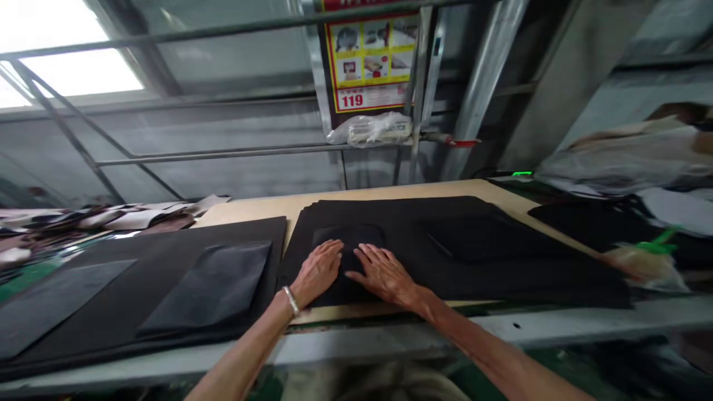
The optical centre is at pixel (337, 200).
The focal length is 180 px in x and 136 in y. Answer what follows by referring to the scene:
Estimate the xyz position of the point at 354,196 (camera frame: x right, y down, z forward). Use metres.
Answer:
(0.067, -0.021, 0.702)

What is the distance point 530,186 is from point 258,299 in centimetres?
107.6

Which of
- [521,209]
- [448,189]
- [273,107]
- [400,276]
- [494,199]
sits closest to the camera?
[400,276]

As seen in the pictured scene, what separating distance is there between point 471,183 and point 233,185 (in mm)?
1889

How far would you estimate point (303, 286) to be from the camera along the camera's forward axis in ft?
0.928

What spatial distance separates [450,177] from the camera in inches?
42.31

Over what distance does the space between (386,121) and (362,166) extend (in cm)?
89.9

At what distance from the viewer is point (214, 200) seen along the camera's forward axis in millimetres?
845

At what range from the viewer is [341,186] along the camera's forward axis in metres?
1.705

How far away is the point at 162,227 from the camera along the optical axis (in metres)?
0.641

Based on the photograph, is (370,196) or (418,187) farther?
(418,187)

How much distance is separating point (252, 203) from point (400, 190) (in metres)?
0.622

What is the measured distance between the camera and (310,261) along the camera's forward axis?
33.2cm

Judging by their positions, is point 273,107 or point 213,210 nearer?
point 213,210

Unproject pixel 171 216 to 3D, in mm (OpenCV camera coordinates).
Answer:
(-654, 82, 706)

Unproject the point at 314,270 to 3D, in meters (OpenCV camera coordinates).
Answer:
(-0.038, 0.158, 0.305)

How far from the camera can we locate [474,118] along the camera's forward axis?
0.877 m

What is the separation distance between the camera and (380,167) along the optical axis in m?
1.709

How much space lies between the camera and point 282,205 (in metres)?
0.715

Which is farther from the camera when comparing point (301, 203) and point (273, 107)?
point (273, 107)

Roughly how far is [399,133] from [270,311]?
2.854ft

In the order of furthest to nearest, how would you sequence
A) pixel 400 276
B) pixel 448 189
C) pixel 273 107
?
pixel 273 107, pixel 448 189, pixel 400 276

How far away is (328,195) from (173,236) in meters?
0.555
